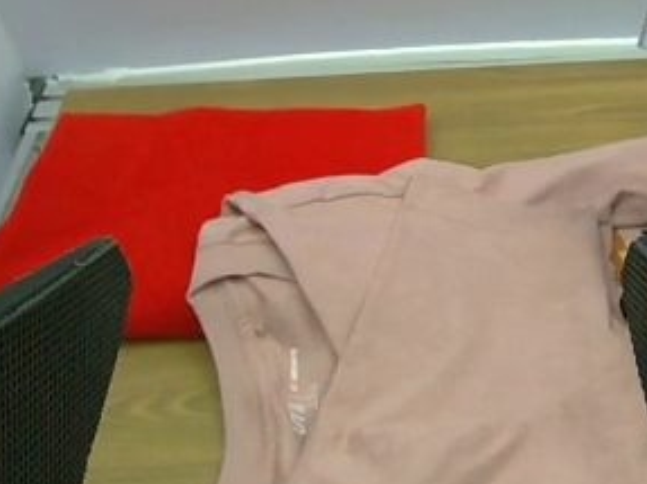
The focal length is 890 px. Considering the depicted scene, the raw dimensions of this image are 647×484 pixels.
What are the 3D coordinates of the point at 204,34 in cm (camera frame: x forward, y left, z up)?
(75.4, 10.1, 17.8)

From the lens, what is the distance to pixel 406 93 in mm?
704

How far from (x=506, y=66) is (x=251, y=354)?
348mm

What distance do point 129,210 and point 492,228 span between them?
0.24 meters

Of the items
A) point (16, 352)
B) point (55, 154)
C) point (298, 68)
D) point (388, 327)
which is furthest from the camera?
point (298, 68)

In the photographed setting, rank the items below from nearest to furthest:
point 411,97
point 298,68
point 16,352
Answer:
point 16,352 < point 411,97 < point 298,68

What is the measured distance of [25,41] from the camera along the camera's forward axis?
76.6 cm

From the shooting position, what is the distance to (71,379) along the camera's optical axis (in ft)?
0.43

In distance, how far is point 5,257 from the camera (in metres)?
0.56

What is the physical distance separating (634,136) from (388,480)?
0.34 meters

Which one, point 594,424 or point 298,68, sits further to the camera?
point 298,68

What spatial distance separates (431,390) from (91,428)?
36.4 centimetres

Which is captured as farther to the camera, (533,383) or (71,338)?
(533,383)

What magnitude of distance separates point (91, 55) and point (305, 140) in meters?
0.25

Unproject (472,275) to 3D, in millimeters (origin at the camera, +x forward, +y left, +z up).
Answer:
(530, -90, -20)

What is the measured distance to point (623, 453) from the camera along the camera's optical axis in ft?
1.50

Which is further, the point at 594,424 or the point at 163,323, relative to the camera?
the point at 163,323

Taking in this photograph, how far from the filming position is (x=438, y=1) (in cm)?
72.1

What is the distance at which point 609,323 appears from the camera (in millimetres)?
503

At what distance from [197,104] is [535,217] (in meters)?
0.31

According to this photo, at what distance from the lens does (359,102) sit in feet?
2.31

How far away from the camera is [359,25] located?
2.433 feet

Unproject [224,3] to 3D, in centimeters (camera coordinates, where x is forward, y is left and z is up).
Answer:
(73.1, 8.2, 20.0)
